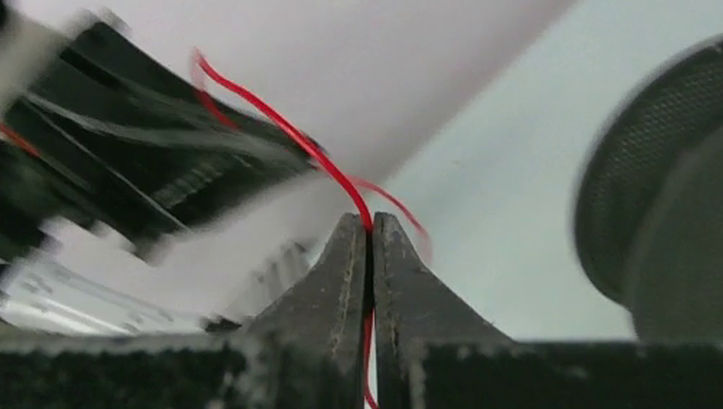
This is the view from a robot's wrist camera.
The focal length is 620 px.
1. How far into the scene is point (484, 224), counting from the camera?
26.0 inches
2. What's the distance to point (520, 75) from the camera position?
30.8 inches
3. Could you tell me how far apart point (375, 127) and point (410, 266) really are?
30.5 inches
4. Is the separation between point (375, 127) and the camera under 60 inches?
yes
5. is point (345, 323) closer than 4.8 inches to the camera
yes
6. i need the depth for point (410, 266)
4.2 inches
